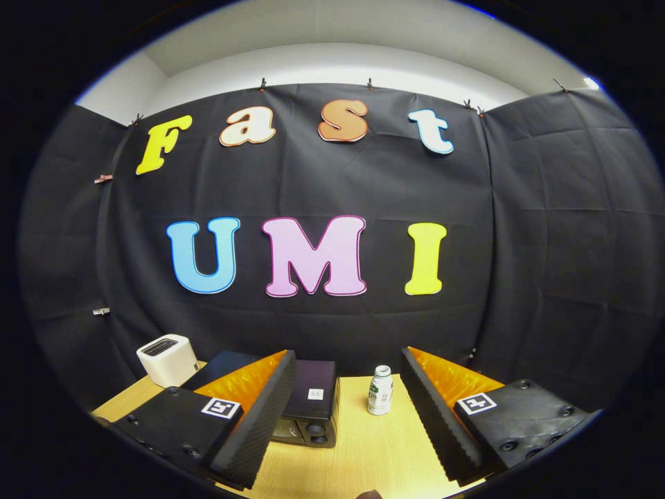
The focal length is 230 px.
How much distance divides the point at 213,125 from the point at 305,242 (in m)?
0.75

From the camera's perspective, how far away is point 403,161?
2.714 ft

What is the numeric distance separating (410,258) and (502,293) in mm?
492

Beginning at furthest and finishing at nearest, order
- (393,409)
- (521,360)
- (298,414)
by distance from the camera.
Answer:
(521,360) → (393,409) → (298,414)

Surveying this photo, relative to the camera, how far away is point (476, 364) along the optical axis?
0.82 m

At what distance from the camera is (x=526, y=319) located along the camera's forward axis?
25.60 inches

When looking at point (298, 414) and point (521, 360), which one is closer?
point (298, 414)

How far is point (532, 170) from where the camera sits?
62.9 centimetres

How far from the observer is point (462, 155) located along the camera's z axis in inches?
33.55

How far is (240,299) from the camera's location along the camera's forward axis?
2.606 feet

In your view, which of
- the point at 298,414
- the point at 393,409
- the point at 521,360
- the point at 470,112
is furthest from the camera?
the point at 470,112

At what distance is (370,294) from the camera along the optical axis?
826 mm

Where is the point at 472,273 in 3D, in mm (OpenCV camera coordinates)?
(613, 116, 863)

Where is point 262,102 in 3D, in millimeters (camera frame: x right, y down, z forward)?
(-325, -749, 773)

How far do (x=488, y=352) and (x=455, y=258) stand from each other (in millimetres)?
573

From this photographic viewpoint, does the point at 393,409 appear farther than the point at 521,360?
No

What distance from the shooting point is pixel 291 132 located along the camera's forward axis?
2.538 feet

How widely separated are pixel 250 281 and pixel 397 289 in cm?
55.9

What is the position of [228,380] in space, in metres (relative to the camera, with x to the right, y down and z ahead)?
(-0.057, 0.079, 0.092)

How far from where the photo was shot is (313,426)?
310 millimetres

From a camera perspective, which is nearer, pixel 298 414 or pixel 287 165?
pixel 298 414

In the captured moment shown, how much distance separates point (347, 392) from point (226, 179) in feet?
3.13

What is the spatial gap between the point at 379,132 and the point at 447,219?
19.75 inches
